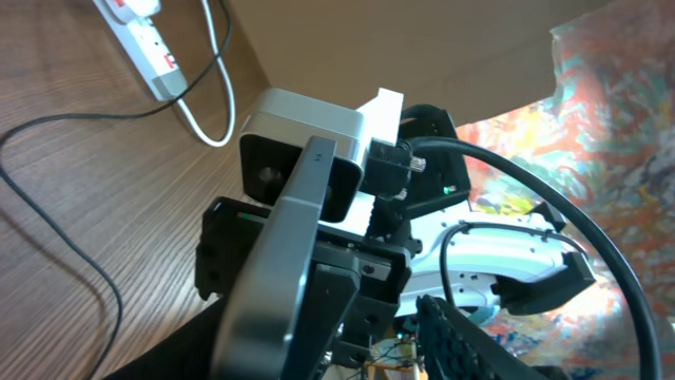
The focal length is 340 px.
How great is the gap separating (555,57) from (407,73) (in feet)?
1.10

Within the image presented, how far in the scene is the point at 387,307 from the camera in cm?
16.6

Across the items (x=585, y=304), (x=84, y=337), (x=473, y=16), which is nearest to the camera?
(x=84, y=337)

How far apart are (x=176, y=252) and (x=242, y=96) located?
0.40 m

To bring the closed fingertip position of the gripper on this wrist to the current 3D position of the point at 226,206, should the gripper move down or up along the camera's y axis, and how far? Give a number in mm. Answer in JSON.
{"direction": "up", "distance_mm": 27}

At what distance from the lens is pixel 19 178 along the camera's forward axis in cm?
28.9

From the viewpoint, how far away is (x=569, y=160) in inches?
101.25

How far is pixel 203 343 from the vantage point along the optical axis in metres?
0.07

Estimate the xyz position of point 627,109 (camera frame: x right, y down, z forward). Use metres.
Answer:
(1.982, -0.560, 2.319)

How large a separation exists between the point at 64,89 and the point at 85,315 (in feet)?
0.75

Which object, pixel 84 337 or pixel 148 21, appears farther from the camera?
pixel 148 21

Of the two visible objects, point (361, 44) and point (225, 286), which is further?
point (361, 44)

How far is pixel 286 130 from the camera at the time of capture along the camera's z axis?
4.20 inches

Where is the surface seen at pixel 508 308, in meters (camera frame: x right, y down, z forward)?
(0.198, 0.136, 0.393)

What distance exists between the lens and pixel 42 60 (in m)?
0.34

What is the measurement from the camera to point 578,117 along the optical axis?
2.38 meters

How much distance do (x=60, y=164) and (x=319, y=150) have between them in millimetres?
346

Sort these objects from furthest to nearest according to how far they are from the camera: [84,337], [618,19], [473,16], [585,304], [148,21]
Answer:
1. [585,304]
2. [618,19]
3. [473,16]
4. [148,21]
5. [84,337]

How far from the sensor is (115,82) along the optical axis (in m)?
0.41

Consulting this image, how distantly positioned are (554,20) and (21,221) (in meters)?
0.95

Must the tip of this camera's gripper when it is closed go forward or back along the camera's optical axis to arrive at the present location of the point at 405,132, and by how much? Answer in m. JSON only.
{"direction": "forward", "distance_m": 0.110}

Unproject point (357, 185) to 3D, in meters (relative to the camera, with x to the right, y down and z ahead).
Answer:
(0.006, -0.002, 0.116)

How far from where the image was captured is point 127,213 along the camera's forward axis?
376mm

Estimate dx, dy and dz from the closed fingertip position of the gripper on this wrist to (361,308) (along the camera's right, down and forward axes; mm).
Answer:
(12, 23, 71)

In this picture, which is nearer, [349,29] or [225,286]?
[225,286]

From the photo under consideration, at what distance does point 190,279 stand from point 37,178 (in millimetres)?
198

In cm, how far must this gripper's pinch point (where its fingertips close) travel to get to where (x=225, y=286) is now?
9.0
